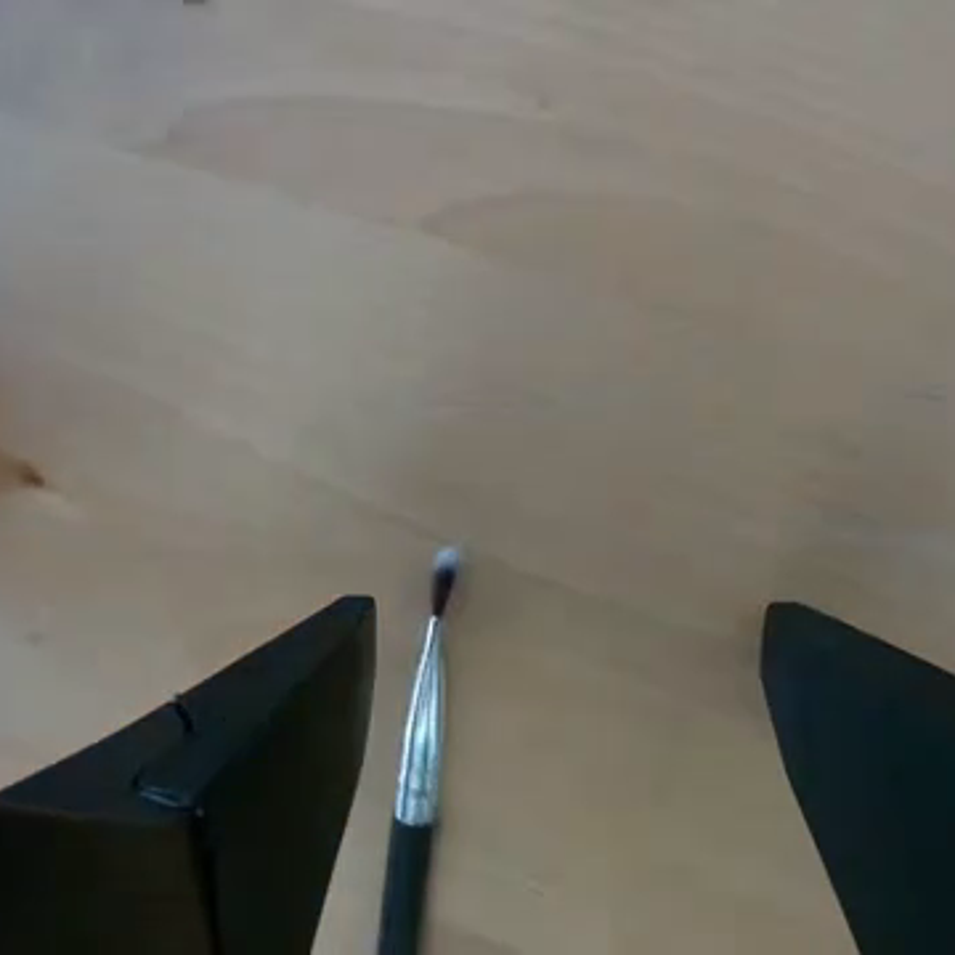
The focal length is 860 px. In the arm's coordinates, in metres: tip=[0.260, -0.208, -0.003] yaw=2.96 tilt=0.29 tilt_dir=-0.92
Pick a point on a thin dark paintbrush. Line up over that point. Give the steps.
Thin dark paintbrush: at (423, 770)
Spot straight below the gripper: (572, 625)
Error right in the image ≈ -0.021 m
Error up in the image ≈ -0.022 m
Image right, in the arm's axes = (cos(yaw), sin(yaw)) = (cos(2.96), sin(2.96)) = (-0.984, 0.181)
Image up, in the arm's axes = (-sin(yaw), cos(yaw)) = (-0.181, -0.984)
Move = error right · image right + error up · image up = -0.021 · (-0.984, 0.181) + (-0.022) · (-0.181, -0.984) = (0.025, 0.018) m
New position = tip + move = (0.260, -0.208) + (0.025, 0.018) = (0.285, -0.190) m
Distance to move = √(0.025² + 0.018²) = 0.031 m
Lined up before moving (within 0.02 m)? 0.031 ≥ 0.02, so no
